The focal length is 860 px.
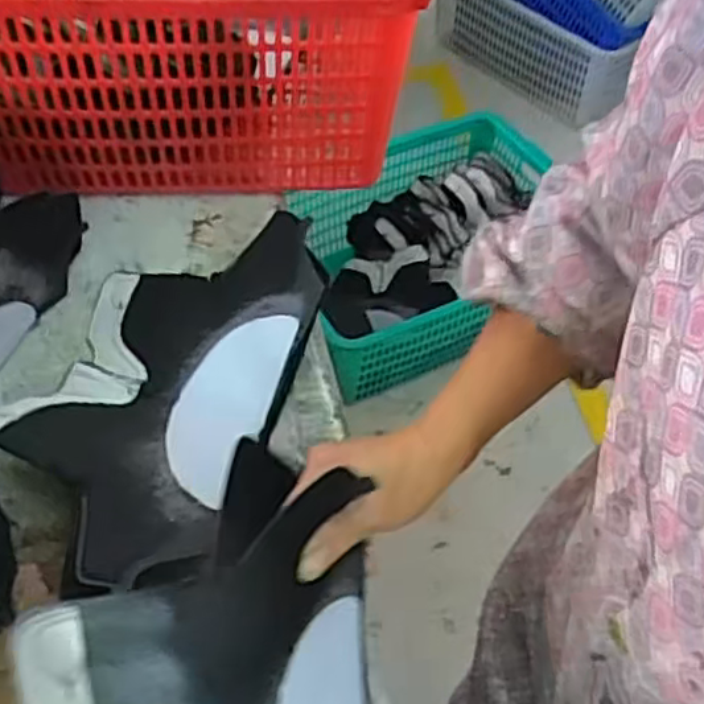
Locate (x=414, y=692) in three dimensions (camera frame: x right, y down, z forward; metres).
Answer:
(0.091, 0.502, 1.294)

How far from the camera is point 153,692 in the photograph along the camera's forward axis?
43.9 centimetres

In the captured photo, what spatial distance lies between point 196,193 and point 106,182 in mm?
85

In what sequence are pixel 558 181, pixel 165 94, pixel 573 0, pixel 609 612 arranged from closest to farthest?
1. pixel 609 612
2. pixel 558 181
3. pixel 165 94
4. pixel 573 0

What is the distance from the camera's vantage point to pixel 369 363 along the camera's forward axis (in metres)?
1.43

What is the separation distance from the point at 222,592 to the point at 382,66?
47.3 cm

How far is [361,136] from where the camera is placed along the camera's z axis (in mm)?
802

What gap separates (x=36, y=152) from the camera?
77.5 centimetres

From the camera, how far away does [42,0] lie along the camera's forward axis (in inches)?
24.82

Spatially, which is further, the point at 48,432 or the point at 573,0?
the point at 573,0

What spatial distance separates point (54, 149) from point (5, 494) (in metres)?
0.31

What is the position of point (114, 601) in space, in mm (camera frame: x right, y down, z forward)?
(-119, 125, 437)

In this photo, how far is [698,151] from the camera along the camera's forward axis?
0.912ft

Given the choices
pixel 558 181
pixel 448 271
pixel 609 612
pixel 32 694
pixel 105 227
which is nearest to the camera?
pixel 609 612

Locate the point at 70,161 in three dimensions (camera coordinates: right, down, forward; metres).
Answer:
(-0.259, -0.175, 0.788)

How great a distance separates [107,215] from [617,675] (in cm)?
63.7

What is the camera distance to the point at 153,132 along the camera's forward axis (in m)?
0.75

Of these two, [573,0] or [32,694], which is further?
[573,0]

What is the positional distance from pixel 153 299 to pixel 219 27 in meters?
0.23

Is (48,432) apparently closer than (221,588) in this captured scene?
No

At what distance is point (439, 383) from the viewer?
1569 millimetres

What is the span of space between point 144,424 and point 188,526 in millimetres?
106

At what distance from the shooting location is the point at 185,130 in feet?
2.48
